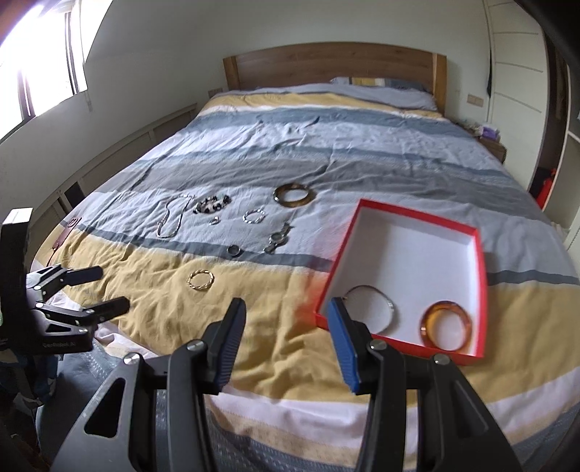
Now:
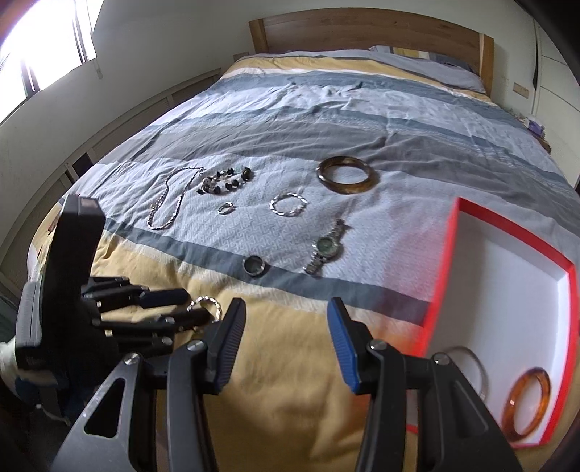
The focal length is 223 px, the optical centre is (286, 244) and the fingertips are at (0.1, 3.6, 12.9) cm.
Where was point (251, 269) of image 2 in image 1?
[232, 252]
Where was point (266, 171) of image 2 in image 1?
[240, 197]
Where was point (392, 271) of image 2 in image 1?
[317, 246]
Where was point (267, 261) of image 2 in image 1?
[242, 248]
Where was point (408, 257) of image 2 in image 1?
[329, 239]
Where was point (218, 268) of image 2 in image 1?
[211, 254]
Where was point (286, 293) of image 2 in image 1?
[254, 263]
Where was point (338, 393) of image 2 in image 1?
[285, 310]
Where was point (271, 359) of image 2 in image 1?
[246, 297]
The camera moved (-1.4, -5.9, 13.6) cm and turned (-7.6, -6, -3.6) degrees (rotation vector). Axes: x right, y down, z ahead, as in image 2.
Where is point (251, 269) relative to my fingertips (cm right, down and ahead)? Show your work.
Same point in image 1: (232, 252)
Lens distortion: small
Without the rotation = (232, 252) rotated by (7.6, 6, 3.6) degrees = (257, 220)
Parallax in y = 220 − 269 = -49 px
Pixels from centre = 220 − 244 = -24 px
Depth = (focal length × move down − pixels from centre × move ahead) ÷ parallax = (223 × (-5.9) − (-24) × 13.6) ÷ (-49) = (-1315.7 − (-326.4)) ÷ (-49) = -989.3 ÷ (-49) = 20.2 cm
Right of the camera = (x − centre x) × depth ÷ focal length = (251 − 286) × 20.2 ÷ 223 = -3.2 cm
Down from the camera = (y − centre y) × depth ÷ focal length = (269 − 244) × 20.2 ÷ 223 = 2.3 cm
Offset = (right, down, depth) − fingertips = (-3.2, 2.3, 20.2) − (0.1, 3.6, 12.9) = (-3.3, -1.3, 7.3) cm
Is that point where the fingertips would close? no
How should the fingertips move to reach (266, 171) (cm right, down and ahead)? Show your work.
Same point in image 1: (240, 197)
Lens distortion: small
Without the rotation = (240, 197) rotated by (7.6, 6, 3.6) degrees = (267, 164)
Parallax in y = 164 − 171 = -7 px, too small to triangulate
Depth ≈ 30.7 cm
Right of the camera ≈ -2.8 cm
Down from the camera ≈ -10.4 cm
Offset = (right, down, depth) − fingertips = (-2.8, -10.4, 30.7) − (0.1, 3.6, 12.9) = (-2.9, -14.0, 17.8) cm
Is that point where the fingertips would close? no
